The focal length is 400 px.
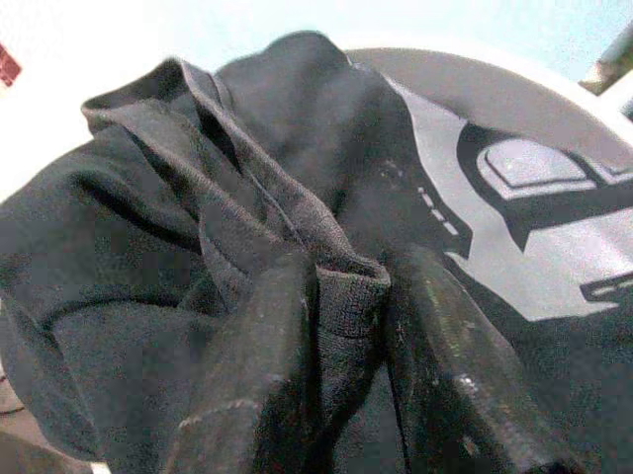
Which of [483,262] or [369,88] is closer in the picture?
[483,262]

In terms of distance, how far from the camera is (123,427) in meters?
0.085

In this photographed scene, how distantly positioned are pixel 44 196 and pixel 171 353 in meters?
0.060

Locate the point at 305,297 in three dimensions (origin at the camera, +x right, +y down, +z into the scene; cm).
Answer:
(-0.3, 1.1, 7.2)

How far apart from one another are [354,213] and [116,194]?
3.09 inches

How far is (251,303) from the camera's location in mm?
69

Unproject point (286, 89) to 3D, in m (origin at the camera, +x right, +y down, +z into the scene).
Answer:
(-0.014, -0.063, 0.173)

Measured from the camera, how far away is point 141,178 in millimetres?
128

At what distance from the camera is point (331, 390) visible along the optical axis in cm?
8.4

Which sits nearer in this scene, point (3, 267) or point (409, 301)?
point (409, 301)

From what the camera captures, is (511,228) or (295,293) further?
(511,228)

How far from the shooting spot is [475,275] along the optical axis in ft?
0.430

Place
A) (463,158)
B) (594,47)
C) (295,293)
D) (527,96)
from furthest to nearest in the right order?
(594,47) → (527,96) → (463,158) → (295,293)

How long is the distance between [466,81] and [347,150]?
13.5 cm

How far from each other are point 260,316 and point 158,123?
0.320ft

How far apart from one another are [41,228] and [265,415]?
89 mm

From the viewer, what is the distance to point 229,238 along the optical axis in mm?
114

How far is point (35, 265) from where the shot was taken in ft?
0.340

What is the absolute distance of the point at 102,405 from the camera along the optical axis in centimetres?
8.7

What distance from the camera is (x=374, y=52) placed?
23.5 cm

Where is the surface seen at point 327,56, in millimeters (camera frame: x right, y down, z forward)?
(4, -86, 193)

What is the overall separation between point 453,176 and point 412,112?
38 mm

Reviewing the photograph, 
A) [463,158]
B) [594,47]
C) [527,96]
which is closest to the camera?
[463,158]
